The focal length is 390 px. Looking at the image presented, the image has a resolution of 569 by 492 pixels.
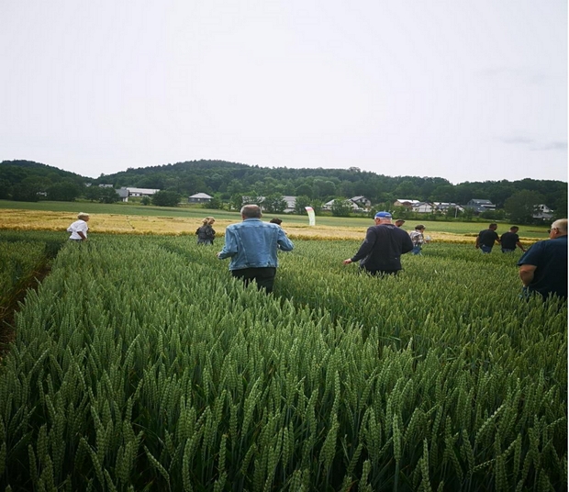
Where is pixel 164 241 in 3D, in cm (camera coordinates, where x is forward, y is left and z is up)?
(1309, 406, 14)

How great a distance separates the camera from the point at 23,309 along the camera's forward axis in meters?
2.34

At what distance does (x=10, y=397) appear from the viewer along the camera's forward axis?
1143mm

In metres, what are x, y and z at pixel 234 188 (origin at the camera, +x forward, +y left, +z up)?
(14.23, 1.84, 2.11)

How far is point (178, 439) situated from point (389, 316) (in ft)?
6.38

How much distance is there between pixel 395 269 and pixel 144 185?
9424mm

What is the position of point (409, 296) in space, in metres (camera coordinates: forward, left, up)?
(3.54, -1.15, -0.47)

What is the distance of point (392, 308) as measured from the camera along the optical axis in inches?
112

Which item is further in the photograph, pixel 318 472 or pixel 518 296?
pixel 518 296

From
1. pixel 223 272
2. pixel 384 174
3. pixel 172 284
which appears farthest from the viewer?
pixel 384 174

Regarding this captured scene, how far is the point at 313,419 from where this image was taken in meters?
1.07

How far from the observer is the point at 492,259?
778cm

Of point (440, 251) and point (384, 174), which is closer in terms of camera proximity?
point (384, 174)

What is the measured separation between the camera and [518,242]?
5.63 meters

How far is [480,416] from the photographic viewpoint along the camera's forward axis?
123 cm

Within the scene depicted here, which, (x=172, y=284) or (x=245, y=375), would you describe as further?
(x=172, y=284)

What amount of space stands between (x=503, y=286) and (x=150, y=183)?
10.7 metres

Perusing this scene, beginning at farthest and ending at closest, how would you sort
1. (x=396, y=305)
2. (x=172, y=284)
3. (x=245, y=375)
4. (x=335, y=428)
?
1. (x=172, y=284)
2. (x=396, y=305)
3. (x=245, y=375)
4. (x=335, y=428)

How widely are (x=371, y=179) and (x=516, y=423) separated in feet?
31.8

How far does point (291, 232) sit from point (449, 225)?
13273mm

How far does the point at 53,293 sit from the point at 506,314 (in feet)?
10.9

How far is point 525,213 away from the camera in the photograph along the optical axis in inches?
151

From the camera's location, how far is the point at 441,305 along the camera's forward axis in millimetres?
3018
